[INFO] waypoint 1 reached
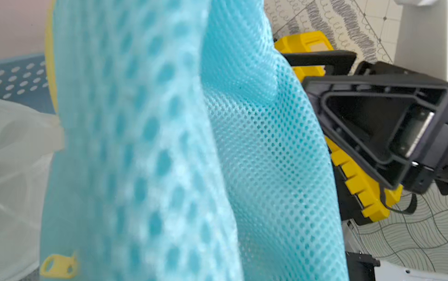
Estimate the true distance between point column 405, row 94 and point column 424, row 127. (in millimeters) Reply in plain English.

Roughly 20 mm in a straight line.

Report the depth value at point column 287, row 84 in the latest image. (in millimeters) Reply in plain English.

The camera is 129 mm from point column 287, row 84 in the latest image.

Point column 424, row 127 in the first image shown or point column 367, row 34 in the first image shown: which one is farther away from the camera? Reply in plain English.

Point column 367, row 34 in the first image shown, I'd say.

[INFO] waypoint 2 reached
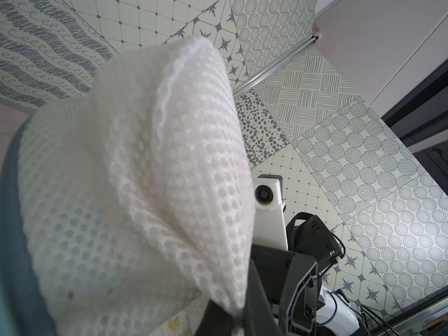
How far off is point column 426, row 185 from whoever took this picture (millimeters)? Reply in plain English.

Its depth is about 618 mm.

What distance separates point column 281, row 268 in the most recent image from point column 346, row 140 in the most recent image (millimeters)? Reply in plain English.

It's about 706 mm.

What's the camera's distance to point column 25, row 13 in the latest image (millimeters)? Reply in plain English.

About 389 mm.

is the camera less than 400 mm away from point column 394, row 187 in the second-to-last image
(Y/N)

Y

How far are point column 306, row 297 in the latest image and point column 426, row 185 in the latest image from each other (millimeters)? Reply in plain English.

Straight line: 781 mm.

